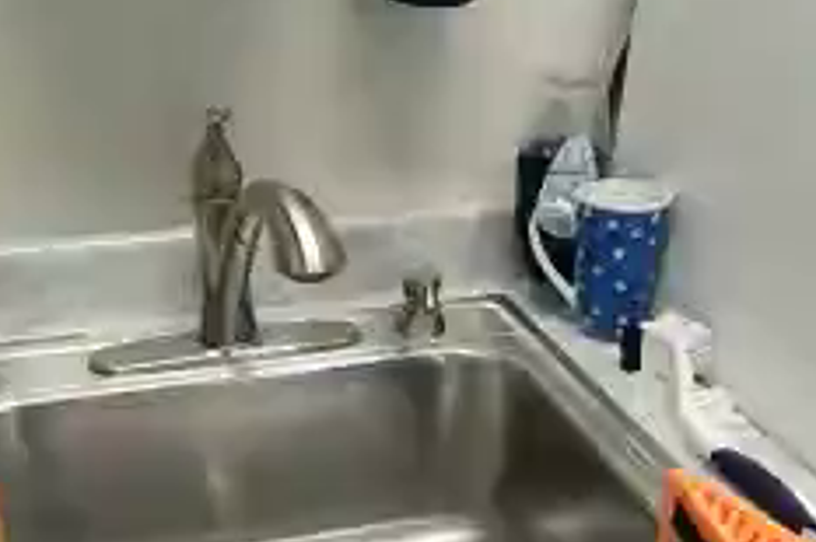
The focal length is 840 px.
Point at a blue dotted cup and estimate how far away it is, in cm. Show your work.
Pixel: (614, 288)
Opposite edges: (593, 333), (618, 181)
Apparent size = sqrt((618 - 593)^2 + (333 - 181)^2) = 154 px
Physical size ≈ 14.8 cm
Distance from the camera = focal length * physical size / apparent size = 840 * 14.8 / 154 = 80.7 cm
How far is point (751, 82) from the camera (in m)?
0.661
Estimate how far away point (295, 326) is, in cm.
84.0
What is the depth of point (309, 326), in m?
0.840
